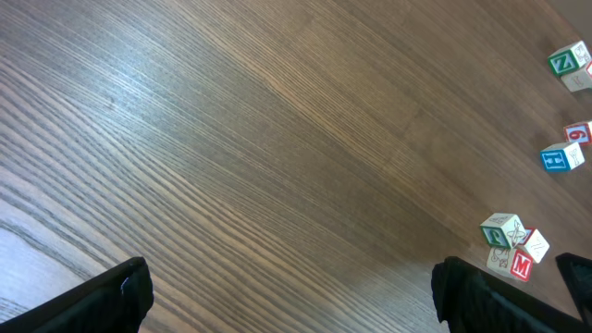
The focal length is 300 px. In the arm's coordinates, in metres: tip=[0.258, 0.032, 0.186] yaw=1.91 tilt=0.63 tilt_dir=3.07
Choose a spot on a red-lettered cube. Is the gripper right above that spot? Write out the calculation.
Red-lettered cube: pixel (511, 262)
Going straight down, the gripper lands at: (236, 224)
Error right in the image ≈ 0.309 m
Error up in the image ≈ -0.046 m
Image right, in the arm's axes = (cos(yaw), sin(yaw)) = (cos(1.91), sin(1.91)) = (-0.333, 0.943)
Image up, in the arm's axes = (-sin(yaw), cos(yaw)) = (-0.943, -0.333)
Move = error right * image right + error up * image up = 0.309 * (-0.333, 0.943) + (-0.046) * (-0.943, -0.333) = (-0.060, 0.307) m
New position = tip + move = (0.258, 0.032) + (-0.060, 0.307) = (0.198, 0.339) m
Length of the move = sqrt((-0.060)^2 + 0.307^2) = 0.313 m
Lined up (within 0.02 m)? 0.313 >= 0.02, so no
